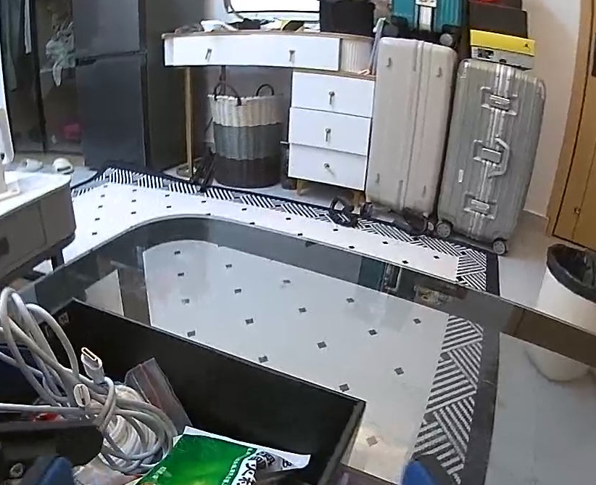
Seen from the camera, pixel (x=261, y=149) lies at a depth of 2.0 meters.
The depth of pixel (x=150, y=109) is 2.0 meters.
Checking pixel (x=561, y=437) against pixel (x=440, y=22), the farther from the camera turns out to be pixel (x=440, y=22).
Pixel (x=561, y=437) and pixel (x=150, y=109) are 2.1 meters apart.
